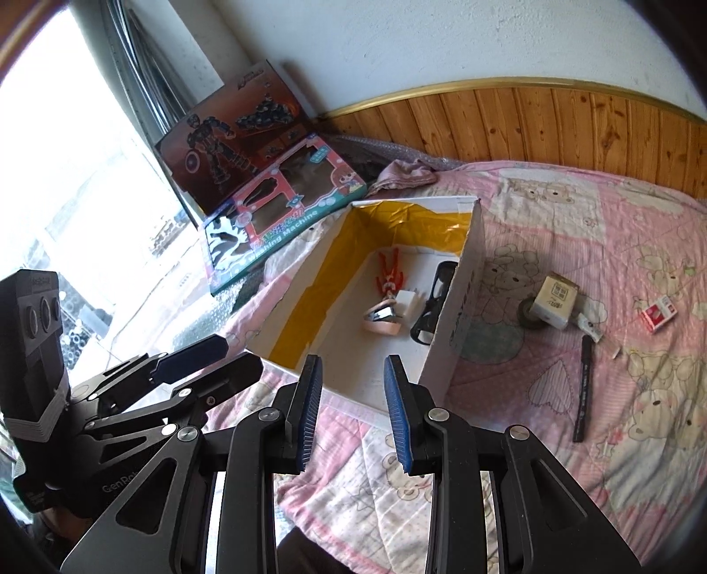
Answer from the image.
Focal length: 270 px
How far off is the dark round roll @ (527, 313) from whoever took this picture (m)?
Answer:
0.311 m
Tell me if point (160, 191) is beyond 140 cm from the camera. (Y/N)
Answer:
Y
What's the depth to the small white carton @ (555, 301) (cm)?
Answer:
27.5 cm
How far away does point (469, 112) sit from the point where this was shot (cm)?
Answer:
49.7 cm
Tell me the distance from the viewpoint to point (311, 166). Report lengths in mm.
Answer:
690 mm
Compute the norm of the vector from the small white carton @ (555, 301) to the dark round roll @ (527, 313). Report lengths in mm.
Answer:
45 mm
